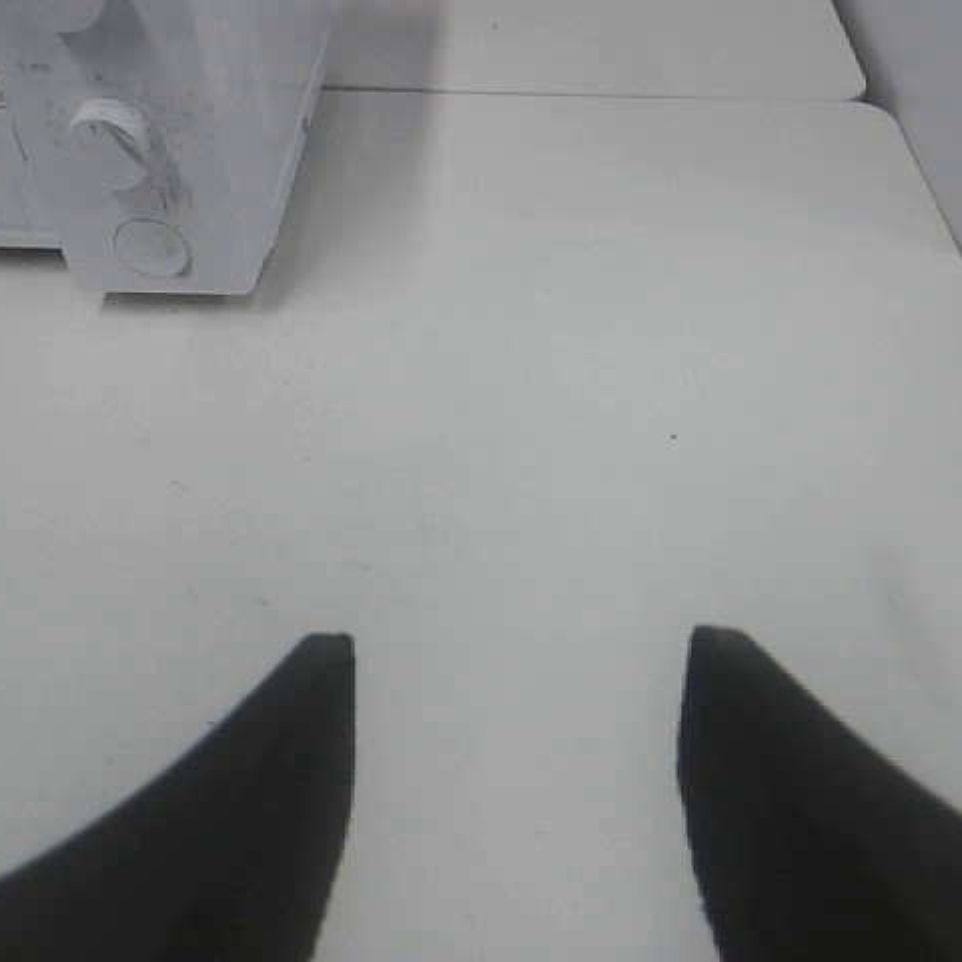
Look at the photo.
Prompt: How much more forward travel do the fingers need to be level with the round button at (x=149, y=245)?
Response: 40.8 cm

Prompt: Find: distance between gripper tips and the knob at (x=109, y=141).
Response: 40.2 cm

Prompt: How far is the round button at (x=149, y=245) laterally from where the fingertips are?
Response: 17.6 cm left

